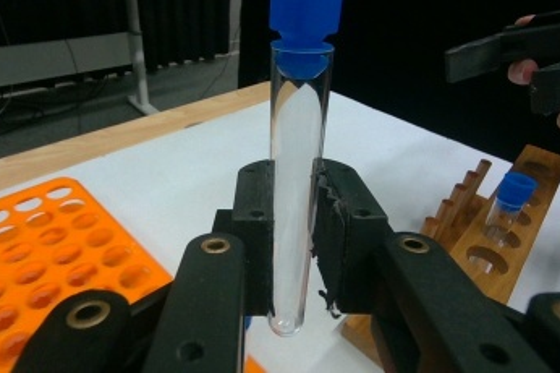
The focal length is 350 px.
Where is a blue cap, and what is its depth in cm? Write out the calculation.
Position in the image: (518, 184)
Opposite edges: (505, 206), (524, 175)
Size in pixels = √((524 - 505)² + (206 - 175)²) = 36 px
Actual size ≈ 2.0 cm
Distance = focal length · actual size / size in pixels = 350 · 2.0 / 36 = 19.4 cm
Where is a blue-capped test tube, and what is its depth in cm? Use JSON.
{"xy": [305, 4], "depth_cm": 6.5}
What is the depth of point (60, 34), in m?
1.826
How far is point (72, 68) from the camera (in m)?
1.583
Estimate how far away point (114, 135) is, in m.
0.486
